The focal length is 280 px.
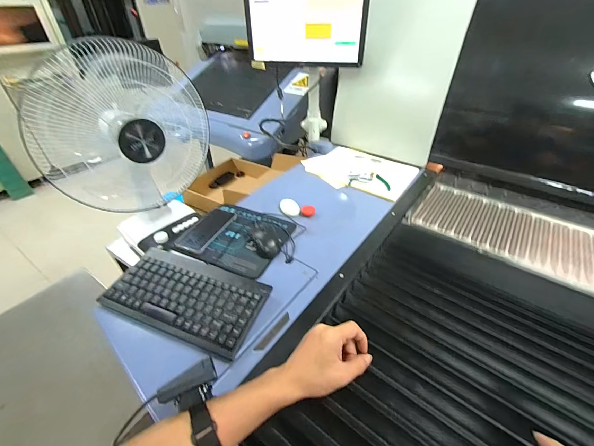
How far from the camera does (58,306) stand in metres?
0.89

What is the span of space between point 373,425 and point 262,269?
0.34 metres

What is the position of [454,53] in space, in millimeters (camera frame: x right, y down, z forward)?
(461, -496, 808)

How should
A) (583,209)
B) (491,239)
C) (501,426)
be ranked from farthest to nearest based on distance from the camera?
(583,209) > (491,239) > (501,426)

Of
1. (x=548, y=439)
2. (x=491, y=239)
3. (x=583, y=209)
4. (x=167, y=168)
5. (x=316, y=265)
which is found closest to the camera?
(x=548, y=439)

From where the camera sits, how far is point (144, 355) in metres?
0.44

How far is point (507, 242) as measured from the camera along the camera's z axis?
67.4 centimetres

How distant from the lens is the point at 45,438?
60.9 centimetres

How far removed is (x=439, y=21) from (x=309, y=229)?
73.6 cm

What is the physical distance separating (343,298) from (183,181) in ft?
2.57

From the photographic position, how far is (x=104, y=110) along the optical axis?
2.687 feet

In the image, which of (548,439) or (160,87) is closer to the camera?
(548,439)

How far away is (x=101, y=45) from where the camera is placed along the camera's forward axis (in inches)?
29.97

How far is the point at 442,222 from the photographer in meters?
0.73

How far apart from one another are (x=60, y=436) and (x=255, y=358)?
21.99 inches

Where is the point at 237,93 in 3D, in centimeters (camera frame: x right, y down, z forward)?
(-48.9, -106.8, 227.4)

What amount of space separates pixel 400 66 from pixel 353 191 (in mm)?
464

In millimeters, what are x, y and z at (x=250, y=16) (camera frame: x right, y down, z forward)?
(-147, -647, 864)

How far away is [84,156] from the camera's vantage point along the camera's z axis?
2.285 ft

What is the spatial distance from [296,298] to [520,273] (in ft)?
1.59

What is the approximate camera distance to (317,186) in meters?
0.88

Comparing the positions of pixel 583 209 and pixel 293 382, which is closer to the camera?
pixel 293 382

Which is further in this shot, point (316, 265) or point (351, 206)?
point (351, 206)
